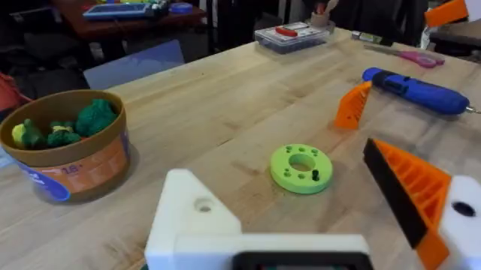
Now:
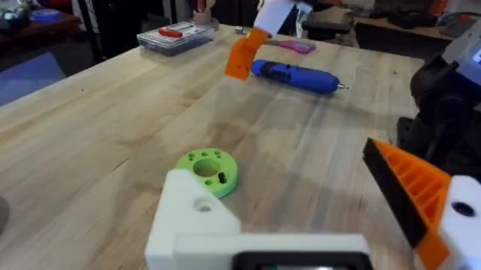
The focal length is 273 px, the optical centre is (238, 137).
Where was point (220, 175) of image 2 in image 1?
[314, 172]
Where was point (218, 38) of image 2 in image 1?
[332, 41]
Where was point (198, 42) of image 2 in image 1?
[311, 43]
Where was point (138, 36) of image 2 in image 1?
[256, 32]
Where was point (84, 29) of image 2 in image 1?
[205, 22]
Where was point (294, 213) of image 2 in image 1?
[386, 230]
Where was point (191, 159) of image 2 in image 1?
[288, 151]
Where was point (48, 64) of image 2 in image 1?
[174, 49]
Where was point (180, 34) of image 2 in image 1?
[295, 34]
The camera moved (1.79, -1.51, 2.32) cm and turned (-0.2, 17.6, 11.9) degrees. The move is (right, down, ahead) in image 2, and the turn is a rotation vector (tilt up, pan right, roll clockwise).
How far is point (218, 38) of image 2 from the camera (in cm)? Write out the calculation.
In image 1: (332, 41)
Lens distortion: small
With the camera's turn undone = (332, 41) rotated by (0.2, -17.6, -11.9) degrees = (225, 36)
Disparity in x = 225 - 218 = 7 px, too small to triangulate
Depth by eye ≈ 89.0 cm
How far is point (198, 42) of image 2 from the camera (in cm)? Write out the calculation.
In image 1: (311, 43)
Lens distortion: small
With the camera's turn undone = (311, 43) rotated by (0.2, -17.6, -11.9) degrees = (206, 40)
Disparity in x = 206 - 198 = 8 px, too small to triangulate
Depth by eye ≈ 82.4 cm
